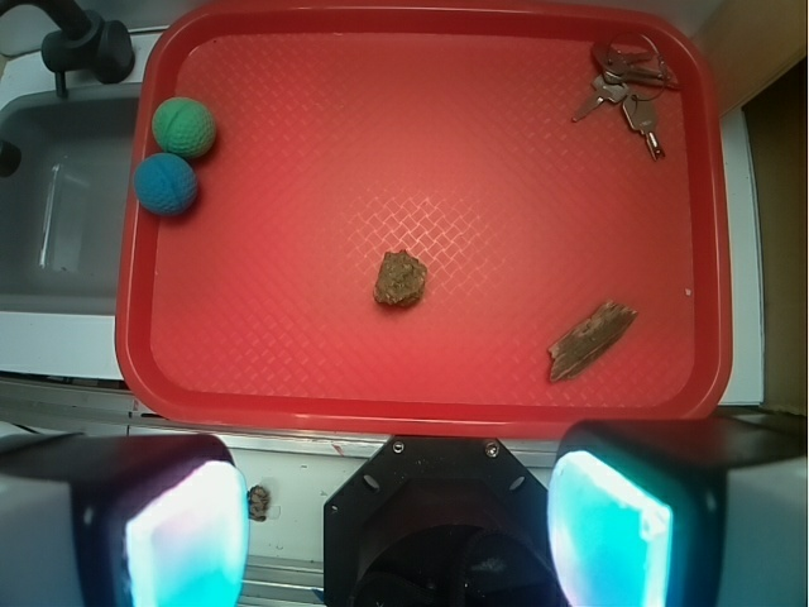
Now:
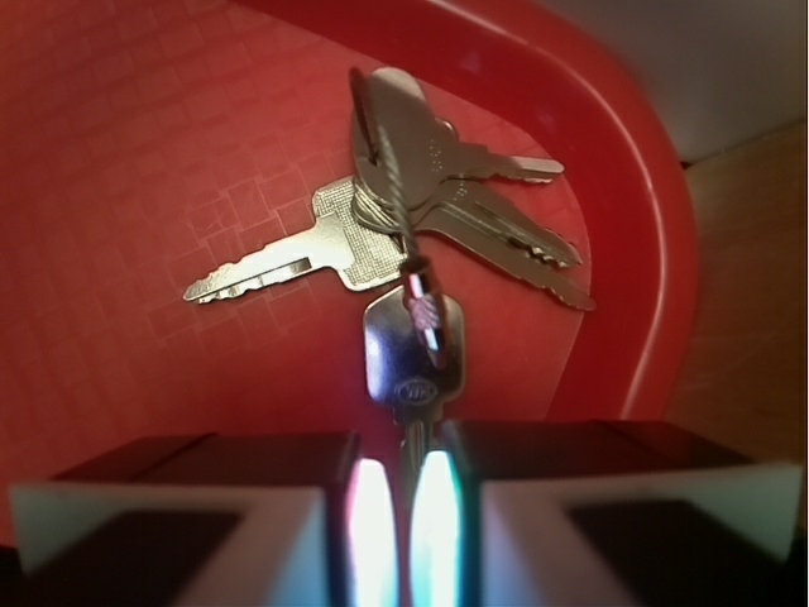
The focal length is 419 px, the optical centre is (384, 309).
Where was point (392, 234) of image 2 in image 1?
[619, 82]
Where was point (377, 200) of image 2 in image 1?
[612, 73]
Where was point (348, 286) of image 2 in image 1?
[612, 101]
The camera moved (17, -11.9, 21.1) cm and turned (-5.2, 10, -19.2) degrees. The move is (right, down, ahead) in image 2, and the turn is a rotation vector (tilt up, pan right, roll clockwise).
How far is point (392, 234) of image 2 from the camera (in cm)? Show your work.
Same point in image 1: (619, 82)
Lens distortion: too large to triangulate
Estimated depth ≈ 9.8 cm
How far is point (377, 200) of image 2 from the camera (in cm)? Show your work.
Same point in image 1: (612, 73)
Lens distortion: too large to triangulate
Estimated depth ≈ 9.5 cm
